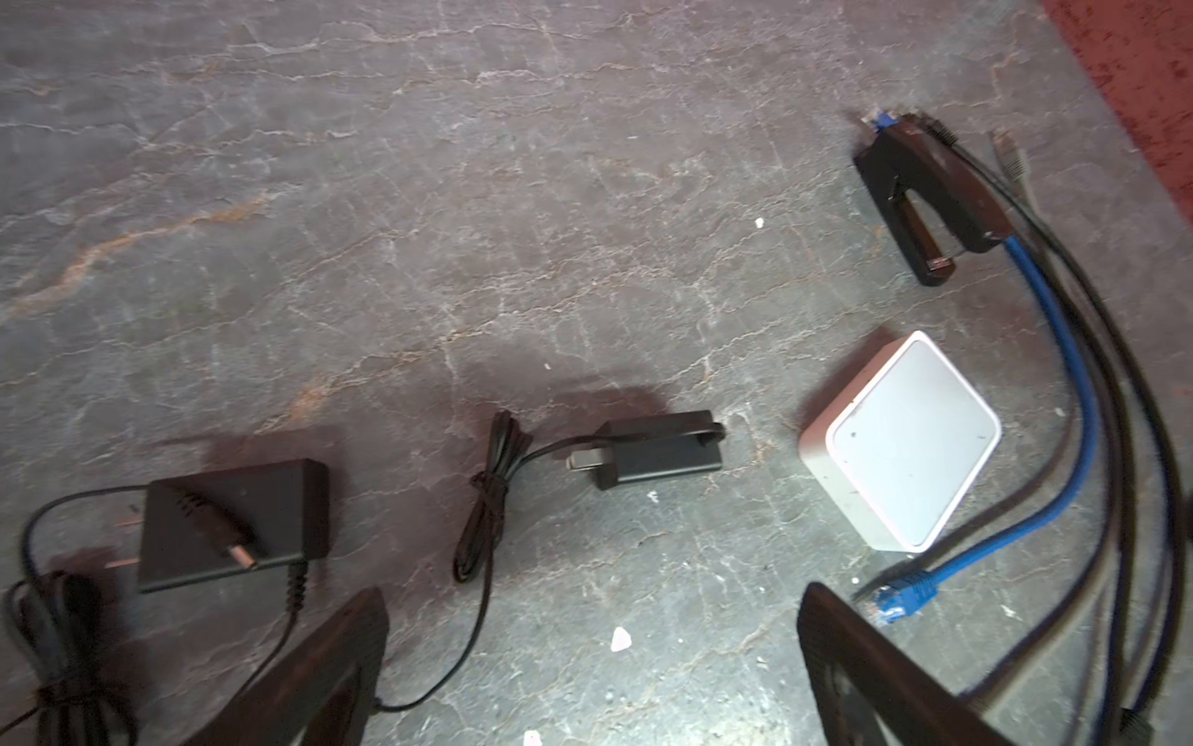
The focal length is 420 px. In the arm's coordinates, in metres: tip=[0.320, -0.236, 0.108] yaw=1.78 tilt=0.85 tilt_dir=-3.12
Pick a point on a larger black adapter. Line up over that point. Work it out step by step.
Larger black adapter: pixel (232, 516)
Going straight down, the gripper lands at: (542, 579)
Error right in the picture ≈ -0.111 m
Error up in the picture ≈ 0.022 m
Picture right, in the arm's axes = (cos(yaw), sin(yaw)) = (cos(1.78), sin(1.78)) = (-0.208, 0.978)
Picture up, in the arm's axes = (-sin(yaw), cos(yaw)) = (-0.978, -0.208)
Move = error right · picture right + error up · picture up = -0.111 · (-0.208, 0.978) + 0.022 · (-0.978, -0.208) = (0.002, -0.113) m
New position = tip + move = (0.320, -0.236) + (0.002, -0.113) = (0.322, -0.349) m
Distance to move = √(0.002² + (-0.113)²) = 0.113 m
Already lined up (within 0.02 m)? 0.113 ≥ 0.02, so no
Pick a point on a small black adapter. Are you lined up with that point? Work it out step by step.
Small black adapter: pixel (659, 449)
Going straight down, the gripper lands at: (542, 579)
Error right in the picture ≈ 0.046 m
Error up in the picture ≈ 0.048 m
Picture right, in the arm's axes = (cos(yaw), sin(yaw)) = (cos(1.78), sin(1.78)) = (-0.208, 0.978)
Picture up, in the arm's axes = (-sin(yaw), cos(yaw)) = (-0.978, -0.208)
Move = error right · picture right + error up · picture up = 0.046 · (-0.208, 0.978) + 0.048 · (-0.978, -0.208) = (-0.057, 0.035) m
New position = tip + move = (0.320, -0.236) + (-0.057, 0.035) = (0.263, -0.201) m
Distance to move = √((-0.057)² + 0.035²) = 0.067 m
Lined up (within 0.02 m)? 0.067 ≥ 0.02, so no
